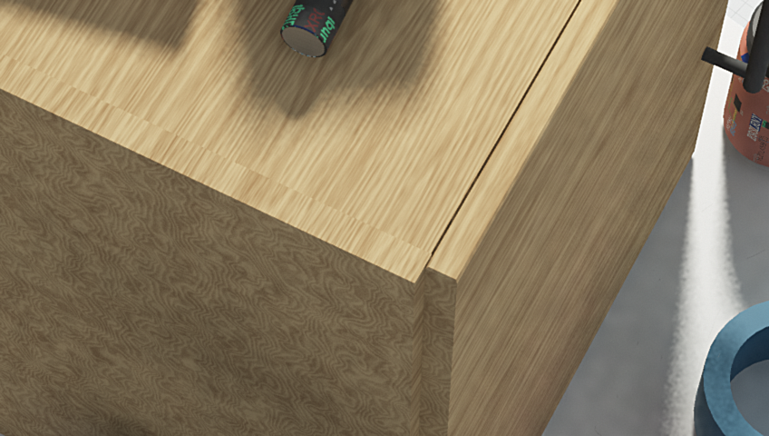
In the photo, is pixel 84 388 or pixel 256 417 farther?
pixel 84 388

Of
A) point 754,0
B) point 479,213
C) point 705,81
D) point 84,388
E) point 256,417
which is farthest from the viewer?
point 754,0

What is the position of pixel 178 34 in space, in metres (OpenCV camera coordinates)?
(-0.085, -0.076, 1.025)

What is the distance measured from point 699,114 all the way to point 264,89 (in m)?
0.480

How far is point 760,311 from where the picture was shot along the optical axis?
4.536 ft

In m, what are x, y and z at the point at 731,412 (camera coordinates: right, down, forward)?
(0.190, 0.106, 1.353)

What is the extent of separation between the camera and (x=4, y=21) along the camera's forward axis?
1.027 meters

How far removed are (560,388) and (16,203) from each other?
0.398 metres

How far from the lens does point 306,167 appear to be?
995 mm

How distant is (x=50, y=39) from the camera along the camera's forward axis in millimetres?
1023

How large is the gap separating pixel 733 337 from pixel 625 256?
0.076 m

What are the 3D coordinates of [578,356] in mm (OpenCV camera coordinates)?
(109, 78, 1394)

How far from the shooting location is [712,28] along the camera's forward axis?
52.28 inches

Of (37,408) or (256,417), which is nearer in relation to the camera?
(256,417)

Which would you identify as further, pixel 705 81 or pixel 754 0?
pixel 754 0

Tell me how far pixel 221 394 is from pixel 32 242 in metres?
0.118

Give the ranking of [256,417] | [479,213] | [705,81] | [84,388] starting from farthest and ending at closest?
[705,81], [84,388], [256,417], [479,213]

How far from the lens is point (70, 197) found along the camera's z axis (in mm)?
1069

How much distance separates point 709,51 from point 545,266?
237mm

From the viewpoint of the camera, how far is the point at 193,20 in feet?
3.372

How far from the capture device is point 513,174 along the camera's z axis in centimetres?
99.3

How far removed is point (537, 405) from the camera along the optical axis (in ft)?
4.353

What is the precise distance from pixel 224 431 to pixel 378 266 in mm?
266
